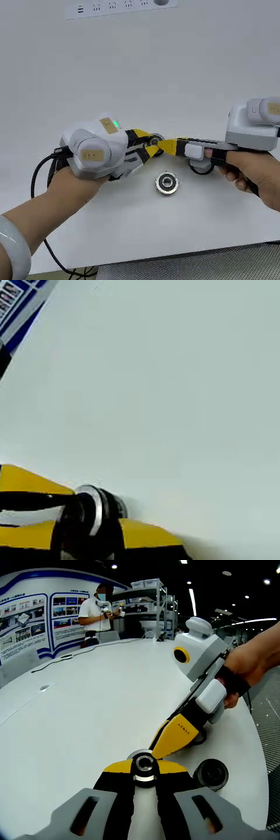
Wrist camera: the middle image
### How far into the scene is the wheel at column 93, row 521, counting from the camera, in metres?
0.127 m.

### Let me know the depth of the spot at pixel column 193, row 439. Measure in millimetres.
136 mm.

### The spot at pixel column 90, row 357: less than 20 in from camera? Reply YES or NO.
YES.

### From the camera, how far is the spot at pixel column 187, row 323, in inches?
7.4 in.

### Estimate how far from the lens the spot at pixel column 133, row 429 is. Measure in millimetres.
174 mm.

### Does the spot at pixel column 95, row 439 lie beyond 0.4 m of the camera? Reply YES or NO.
NO.

